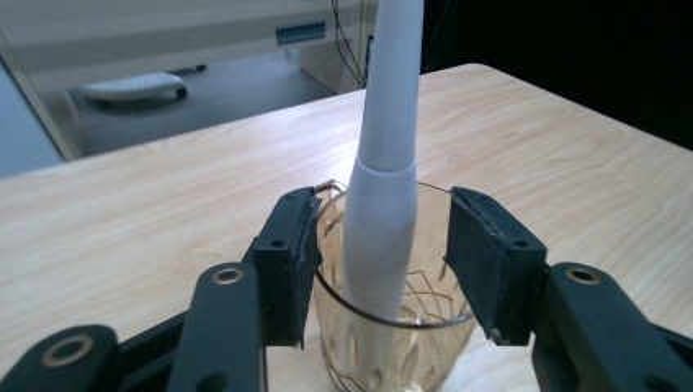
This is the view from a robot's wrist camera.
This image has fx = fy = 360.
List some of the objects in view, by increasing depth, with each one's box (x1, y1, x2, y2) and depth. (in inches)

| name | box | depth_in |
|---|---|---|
| white electric toothbrush | [343, 0, 423, 320] | 4.7 |
| white office chair base | [80, 72, 186, 105] | 58.9 |

